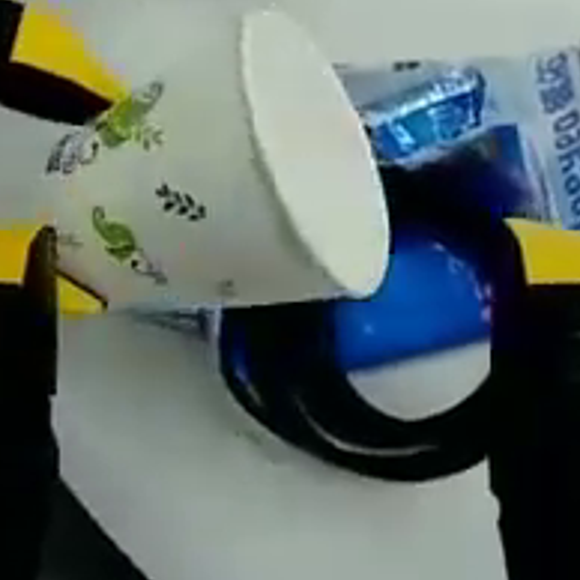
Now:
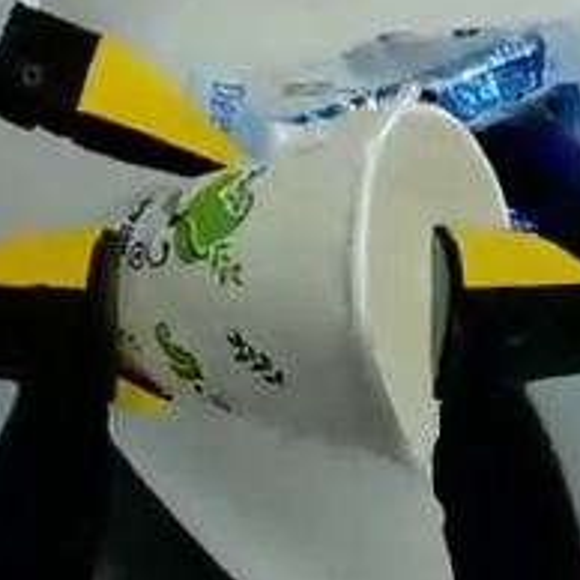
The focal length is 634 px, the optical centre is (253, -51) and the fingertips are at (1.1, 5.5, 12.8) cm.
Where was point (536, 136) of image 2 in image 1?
[472, 175]
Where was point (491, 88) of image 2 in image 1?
[429, 124]
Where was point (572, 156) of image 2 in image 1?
[508, 197]
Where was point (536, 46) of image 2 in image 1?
[476, 83]
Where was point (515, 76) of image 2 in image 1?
[454, 113]
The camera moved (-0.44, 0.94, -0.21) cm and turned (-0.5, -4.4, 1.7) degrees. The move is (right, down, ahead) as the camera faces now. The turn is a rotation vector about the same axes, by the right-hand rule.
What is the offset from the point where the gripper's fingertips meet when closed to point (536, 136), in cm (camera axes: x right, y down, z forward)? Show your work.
In image 1: (472, 175)
Lens distortion: significant, but it mostly cancels in the depth
Without the rotation = (472, 175) rotated by (0.5, 4.4, -1.7) degrees = (534, 168)
Disparity in y = 168 - 136 = 32 px
Pixels from centre = 168 - (-51) = 219 px
Depth = (focal length × move down - pixels from centre × move ahead) / disparity = (634 × 0.94 - 219 × (-0.21)) / 32 = (595.96 - (-45.99)) / 32 = 641.95 / 32 = 20.1 cm
Right of the camera ≈ 10.0 cm
Down from the camera ≈ 6.6 cm
From the fingertips = (right, down, depth) - fingertips = (10.0, 6.6, 20.1) - (1.1, 5.5, 12.8) = (8.9, 1.1, 7.3) cm
Would closing now pinch that exact spot? no
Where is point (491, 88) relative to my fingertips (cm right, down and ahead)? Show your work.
In image 1: (429, 124)
Lens distortion: significant, but it mostly cancels in the depth
Without the rotation = (429, 124) rotated by (0.5, 4.4, -1.7) degrees = (487, 116)
Disparity in y = 116 - 88 = 28 px
Pixels from centre = 116 - (-51) = 167 px
Depth = (focal length × move down - pixels from centre × move ahead) / disparity = (634 × 0.94 - 167 × (-0.21)) / 28 = (595.96 - (-35.07)) / 28 = 631.03 / 28 = 22.5 cm
Right of the camera ≈ 9.1 cm
Down from the camera ≈ 5.3 cm
From the fingertips = (right, down, depth) - fingertips = (9.1, 5.3, 22.5) - (1.1, 5.5, 12.8) = (8.0, -0.2, 9.7) cm
Would closing now pinch that exact spot? no
